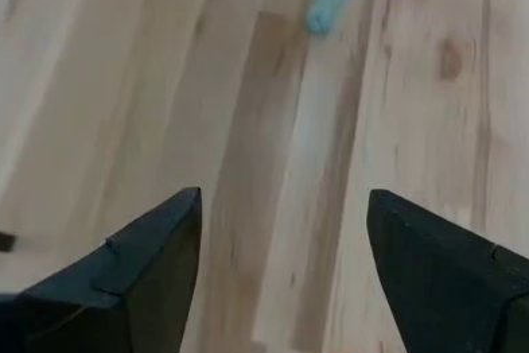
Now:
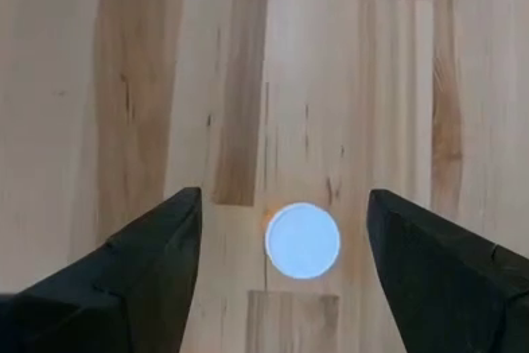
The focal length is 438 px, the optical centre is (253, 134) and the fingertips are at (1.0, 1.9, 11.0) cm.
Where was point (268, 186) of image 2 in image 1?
[334, 342]
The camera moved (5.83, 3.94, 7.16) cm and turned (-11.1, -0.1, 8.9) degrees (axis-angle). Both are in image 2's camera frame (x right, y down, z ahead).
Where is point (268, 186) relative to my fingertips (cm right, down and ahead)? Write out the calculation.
Same point in image 1: (334, 342)
Lens distortion: small
Corrected for the turn = (334, 342) rotated by (11.1, 0.1, -8.9) degrees = (352, 232)
Parallax in x = 352 - 268 = 84 px
Pixels from centre = 352 - 253 = 99 px
Depth = (focal length * move right - pixels from centre * move ahead) / parallax = (438 * 5.83 - 99 * 7.16) / 84 = (2553.54 - 708.84) / 84 = 1844.7 / 84 = 22.0 cm
Right of the camera = (x - centre x) * depth / focal length = (268 - 253) * 22.0 / 438 = 0.8 cm
Down from the camera = (y - centre y) * depth / focal length = (186 - 134) * 22.0 / 438 = 2.6 cm
From the fingertips = (right, down, depth) - fingertips = (0.8, 2.6, 22.0) - (1.0, 1.9, 11.0) = (-0.2, 0.7, 11.0) cm
Would the fingertips close on that exact spot? no
